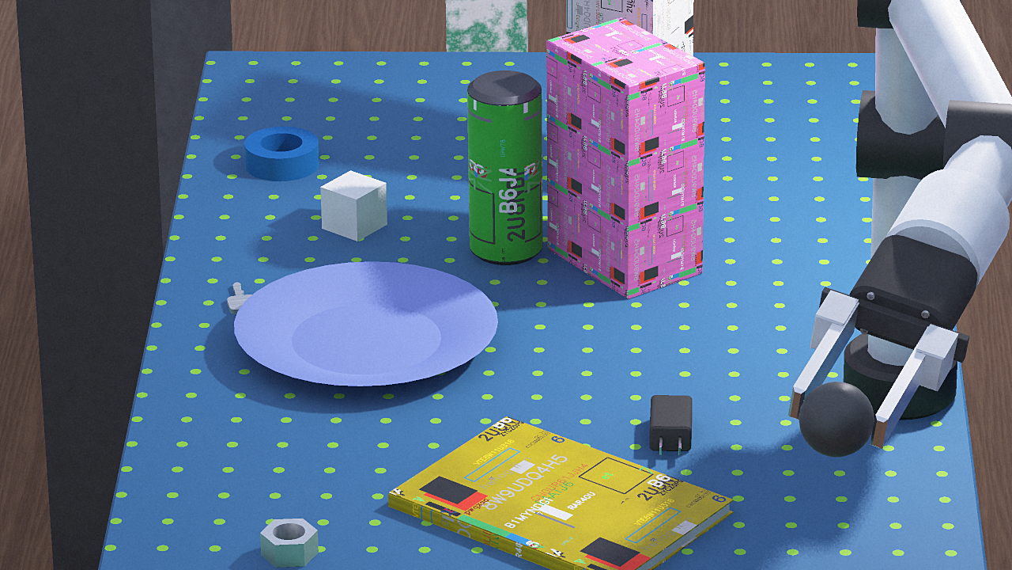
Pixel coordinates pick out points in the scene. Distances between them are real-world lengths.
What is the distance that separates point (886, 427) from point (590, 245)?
2.285 feet

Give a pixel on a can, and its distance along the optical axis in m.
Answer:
(505, 167), 3.212 m

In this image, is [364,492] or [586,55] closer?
[364,492]

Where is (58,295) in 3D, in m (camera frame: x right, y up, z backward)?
(-0.434, -0.010, -4.366)

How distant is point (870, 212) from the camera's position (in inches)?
130.78

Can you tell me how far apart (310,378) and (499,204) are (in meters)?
0.236

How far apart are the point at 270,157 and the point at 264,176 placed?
0.017m

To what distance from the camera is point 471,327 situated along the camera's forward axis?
3143mm

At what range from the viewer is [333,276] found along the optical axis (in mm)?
3209

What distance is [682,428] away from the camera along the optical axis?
3001 mm

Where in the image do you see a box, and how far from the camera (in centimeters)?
(625, 157), 315.4 centimeters

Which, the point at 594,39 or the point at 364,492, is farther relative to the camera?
the point at 594,39

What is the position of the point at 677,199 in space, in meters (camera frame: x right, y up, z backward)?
(0.122, 0.061, -3.195)

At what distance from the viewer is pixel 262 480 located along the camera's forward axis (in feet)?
9.781

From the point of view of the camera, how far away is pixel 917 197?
269.9 cm

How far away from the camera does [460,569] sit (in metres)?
2.879

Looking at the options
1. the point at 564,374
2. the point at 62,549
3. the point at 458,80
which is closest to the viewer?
the point at 564,374

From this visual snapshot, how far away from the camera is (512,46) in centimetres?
420.4

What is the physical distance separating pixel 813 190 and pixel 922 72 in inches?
20.58
